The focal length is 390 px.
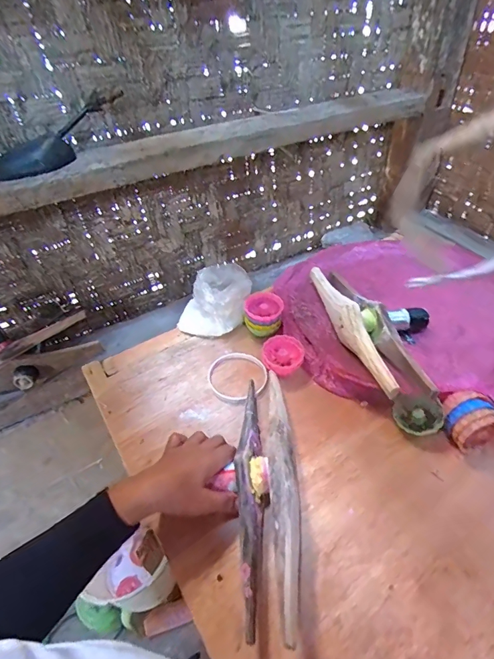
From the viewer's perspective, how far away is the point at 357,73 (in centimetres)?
82.2

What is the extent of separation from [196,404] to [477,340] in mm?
444

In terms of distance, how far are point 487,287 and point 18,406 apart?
0.90m

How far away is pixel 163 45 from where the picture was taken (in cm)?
63.8

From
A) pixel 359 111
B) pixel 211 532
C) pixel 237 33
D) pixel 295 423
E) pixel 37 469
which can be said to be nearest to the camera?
pixel 211 532

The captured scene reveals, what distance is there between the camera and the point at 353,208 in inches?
41.45

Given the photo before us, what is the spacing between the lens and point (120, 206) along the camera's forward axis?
2.519 ft

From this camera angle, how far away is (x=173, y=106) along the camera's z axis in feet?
2.28

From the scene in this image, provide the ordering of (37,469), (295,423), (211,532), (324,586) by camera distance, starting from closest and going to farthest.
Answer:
(324,586)
(211,532)
(295,423)
(37,469)

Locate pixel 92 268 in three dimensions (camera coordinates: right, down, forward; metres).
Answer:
(-0.317, -0.124, 0.807)

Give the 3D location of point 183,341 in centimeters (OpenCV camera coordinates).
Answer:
(-10.8, 2.1, 67.0)

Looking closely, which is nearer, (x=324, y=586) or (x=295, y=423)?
(x=324, y=586)

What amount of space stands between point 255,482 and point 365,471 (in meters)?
0.15

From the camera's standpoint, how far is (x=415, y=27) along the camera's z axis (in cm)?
79.6

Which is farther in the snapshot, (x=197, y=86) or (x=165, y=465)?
(x=197, y=86)

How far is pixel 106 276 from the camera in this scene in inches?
32.49

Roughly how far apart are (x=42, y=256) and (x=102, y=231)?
122mm

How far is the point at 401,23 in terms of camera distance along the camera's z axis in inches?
31.38

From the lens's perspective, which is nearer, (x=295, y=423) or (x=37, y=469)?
(x=295, y=423)

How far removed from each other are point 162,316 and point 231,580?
593mm

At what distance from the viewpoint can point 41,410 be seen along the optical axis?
2.610 ft

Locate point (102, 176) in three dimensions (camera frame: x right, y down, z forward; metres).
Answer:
(-0.230, -0.243, 0.624)

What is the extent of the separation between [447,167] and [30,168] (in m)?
0.91
